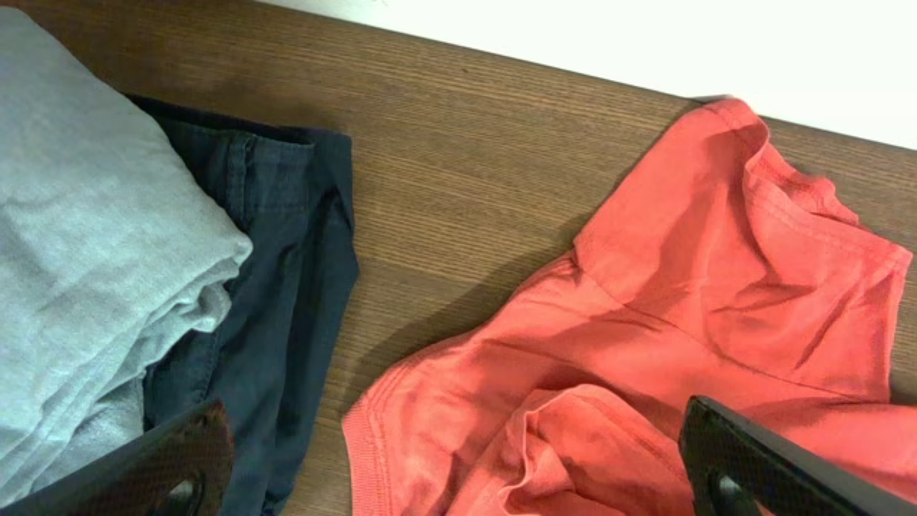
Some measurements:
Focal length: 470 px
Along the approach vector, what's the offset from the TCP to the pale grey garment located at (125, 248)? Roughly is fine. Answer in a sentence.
Moving straight along its axis, the tool tip reaches the level of the pale grey garment located at (125, 248) after 106 mm.
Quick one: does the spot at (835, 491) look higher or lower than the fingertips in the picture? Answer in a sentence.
In the picture, the spot at (835, 491) appears lower than the fingertips.
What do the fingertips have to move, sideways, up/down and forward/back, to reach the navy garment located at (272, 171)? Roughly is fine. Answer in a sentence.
The hand-frame displacement from the fingertips to the navy garment located at (272, 171) is 96 mm left, 8 mm up and 163 mm forward.
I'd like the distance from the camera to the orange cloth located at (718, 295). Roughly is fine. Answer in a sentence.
The distance between the lens and the orange cloth located at (718, 295) is 285 mm.
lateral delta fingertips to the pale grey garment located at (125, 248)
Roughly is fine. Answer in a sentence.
The horizontal offset in the image from the tool tip to the pale grey garment located at (125, 248) is 141 mm left.
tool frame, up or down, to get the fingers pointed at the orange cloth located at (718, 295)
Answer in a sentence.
To aim directly at the orange cloth located at (718, 295), the end effector must shift, in its own frame, down.
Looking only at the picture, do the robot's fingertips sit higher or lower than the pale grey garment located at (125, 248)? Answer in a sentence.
In the picture, the robot's fingertips appear lower than the pale grey garment located at (125, 248).
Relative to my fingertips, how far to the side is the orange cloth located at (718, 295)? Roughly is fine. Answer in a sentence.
The side offset from the fingertips to the orange cloth located at (718, 295) works out to 160 mm right.
